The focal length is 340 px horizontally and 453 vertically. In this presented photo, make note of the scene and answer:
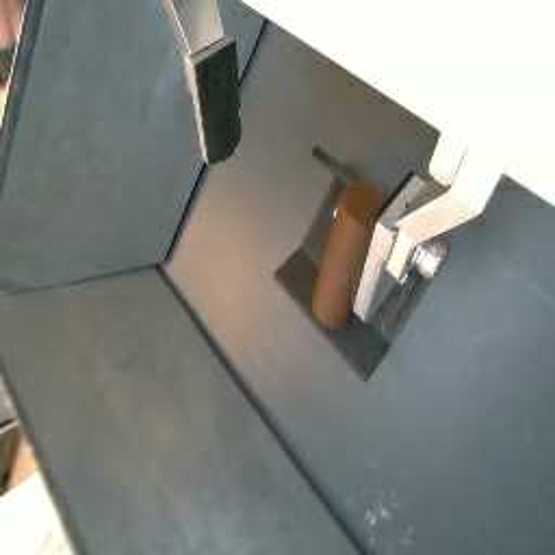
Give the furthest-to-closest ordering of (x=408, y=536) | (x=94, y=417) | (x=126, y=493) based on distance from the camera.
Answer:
(x=94, y=417), (x=126, y=493), (x=408, y=536)

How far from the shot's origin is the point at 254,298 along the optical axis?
1.327 feet

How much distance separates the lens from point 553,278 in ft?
0.873

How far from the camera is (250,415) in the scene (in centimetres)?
39.5

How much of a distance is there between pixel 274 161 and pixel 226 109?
0.777ft

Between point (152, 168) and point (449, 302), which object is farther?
point (152, 168)

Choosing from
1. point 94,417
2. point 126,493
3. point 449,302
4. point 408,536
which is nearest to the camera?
point 449,302

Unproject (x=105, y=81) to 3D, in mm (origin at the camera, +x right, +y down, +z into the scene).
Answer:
(-189, -168, 381)

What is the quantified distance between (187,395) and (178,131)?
0.785 ft

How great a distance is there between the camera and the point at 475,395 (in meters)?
0.295

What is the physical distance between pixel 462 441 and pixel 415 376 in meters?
0.057

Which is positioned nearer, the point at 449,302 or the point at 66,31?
the point at 449,302

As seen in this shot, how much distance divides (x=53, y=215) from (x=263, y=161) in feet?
0.907

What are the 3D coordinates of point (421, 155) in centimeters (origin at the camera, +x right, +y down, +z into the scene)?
(13.9, -8.5, 31.1)

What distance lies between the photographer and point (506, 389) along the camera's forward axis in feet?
0.931

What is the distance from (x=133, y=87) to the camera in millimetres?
387

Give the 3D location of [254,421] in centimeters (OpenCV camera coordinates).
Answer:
(-1.9, 12.5, 39.2)

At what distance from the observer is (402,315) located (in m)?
0.316

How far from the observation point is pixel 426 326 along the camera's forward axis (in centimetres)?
31.3

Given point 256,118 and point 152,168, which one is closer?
point 256,118

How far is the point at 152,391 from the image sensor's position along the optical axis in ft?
1.324

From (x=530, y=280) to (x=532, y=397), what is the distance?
72mm

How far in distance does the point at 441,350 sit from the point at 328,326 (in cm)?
10.3
